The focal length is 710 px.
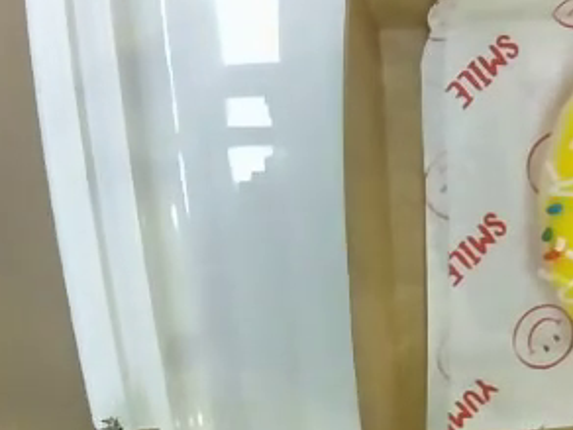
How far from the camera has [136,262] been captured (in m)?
0.161

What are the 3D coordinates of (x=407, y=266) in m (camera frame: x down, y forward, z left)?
(0.013, 0.175, -0.030)

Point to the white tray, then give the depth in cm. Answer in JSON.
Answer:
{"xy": [59, 69], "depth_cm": 14.9}

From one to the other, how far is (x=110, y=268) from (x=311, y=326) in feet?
0.173

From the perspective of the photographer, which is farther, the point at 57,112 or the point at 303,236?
the point at 303,236

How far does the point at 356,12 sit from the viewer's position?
14.7 centimetres

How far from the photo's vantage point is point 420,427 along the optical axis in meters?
0.183

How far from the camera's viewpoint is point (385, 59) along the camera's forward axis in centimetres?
16.6

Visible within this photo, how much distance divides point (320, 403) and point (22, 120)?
0.108 metres

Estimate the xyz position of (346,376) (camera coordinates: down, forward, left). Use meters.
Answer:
(0.042, 0.181, -0.016)

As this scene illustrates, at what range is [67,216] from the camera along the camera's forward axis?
0.508 ft

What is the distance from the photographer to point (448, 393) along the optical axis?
18.2 centimetres

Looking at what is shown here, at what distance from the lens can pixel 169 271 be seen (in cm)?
17.2

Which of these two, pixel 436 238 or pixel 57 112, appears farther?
pixel 436 238

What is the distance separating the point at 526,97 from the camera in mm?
168

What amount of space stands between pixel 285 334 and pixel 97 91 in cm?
7.6

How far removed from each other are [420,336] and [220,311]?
52mm
